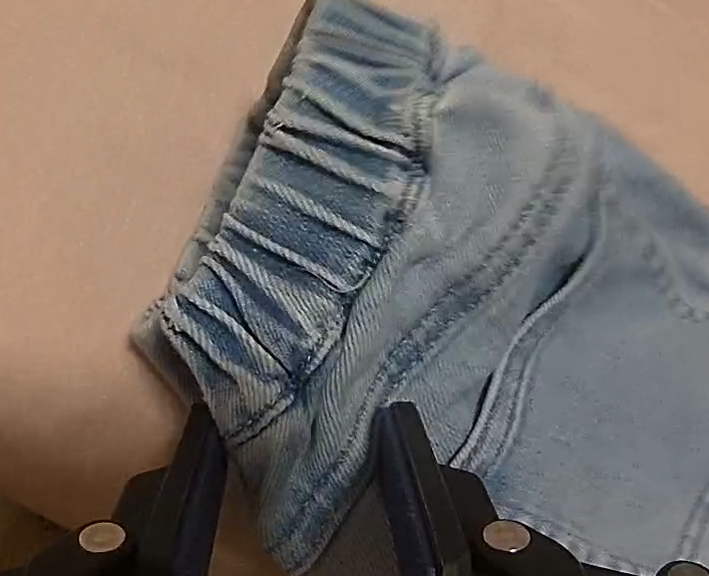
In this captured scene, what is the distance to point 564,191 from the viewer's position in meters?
0.134

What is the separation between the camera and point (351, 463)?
0.114m

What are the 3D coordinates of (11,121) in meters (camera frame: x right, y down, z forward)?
(-0.099, -0.048, 0.155)

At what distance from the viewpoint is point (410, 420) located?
0.359 ft

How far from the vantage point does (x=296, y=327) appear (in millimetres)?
115

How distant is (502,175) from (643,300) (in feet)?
0.251

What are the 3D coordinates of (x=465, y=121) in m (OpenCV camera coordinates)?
(0.024, -0.035, 0.128)

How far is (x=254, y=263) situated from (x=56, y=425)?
0.062m

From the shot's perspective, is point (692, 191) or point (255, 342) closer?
point (255, 342)

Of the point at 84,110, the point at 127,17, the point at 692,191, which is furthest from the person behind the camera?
the point at 692,191

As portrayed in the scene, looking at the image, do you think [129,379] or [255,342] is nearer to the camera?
[255,342]

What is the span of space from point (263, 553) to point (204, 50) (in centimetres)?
15.1

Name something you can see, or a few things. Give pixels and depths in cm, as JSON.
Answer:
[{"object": "gathered elastic waistband", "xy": [312, 197], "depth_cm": 12.0}, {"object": "pink velvety bed cover", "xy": [111, 96], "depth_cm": 16.9}]

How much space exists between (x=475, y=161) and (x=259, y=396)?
0.216 feet

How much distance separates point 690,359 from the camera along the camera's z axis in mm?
176

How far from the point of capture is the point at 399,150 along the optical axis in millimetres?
123

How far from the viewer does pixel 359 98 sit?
0.125m

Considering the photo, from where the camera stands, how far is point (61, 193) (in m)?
0.151
